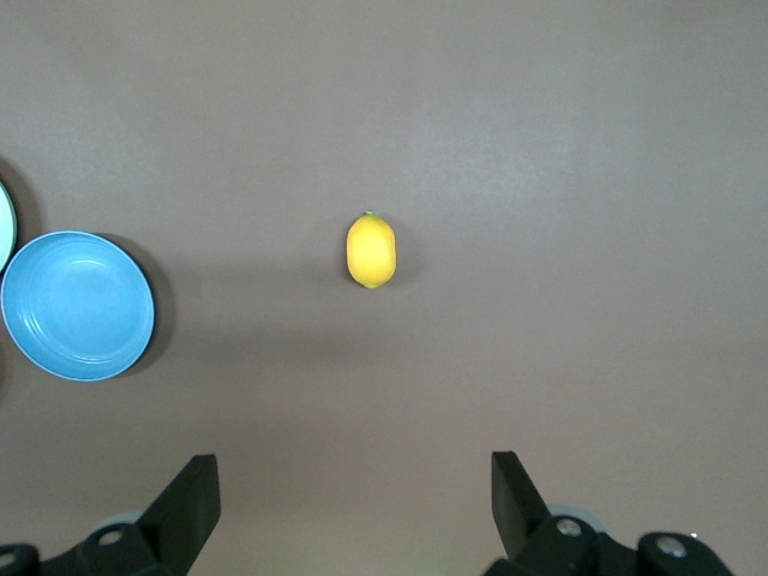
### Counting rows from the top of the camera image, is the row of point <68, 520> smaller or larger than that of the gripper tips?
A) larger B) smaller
A

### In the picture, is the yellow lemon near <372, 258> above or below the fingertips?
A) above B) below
A

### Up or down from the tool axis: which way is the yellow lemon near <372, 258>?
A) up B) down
A

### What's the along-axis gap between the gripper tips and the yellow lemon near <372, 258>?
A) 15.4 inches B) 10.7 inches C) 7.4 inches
A

